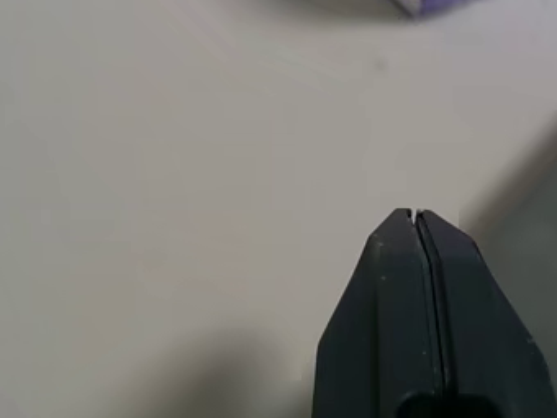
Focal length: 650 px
the surface at (56, 307) depth estimate - 0.172 meters.
the surface at (364, 274) depth estimate - 0.105 meters.
the surface at (457, 74) depth estimate - 0.222 meters.
the surface at (379, 27) depth estimate - 0.236 meters.
the surface at (213, 171) depth estimate - 0.198 meters.
the surface at (389, 41) depth estimate - 0.232 meters.
the surface at (90, 99) camera depth - 0.215 meters.
3D dist the surface at (90, 99) to the surface at (379, 27) - 0.105 meters.
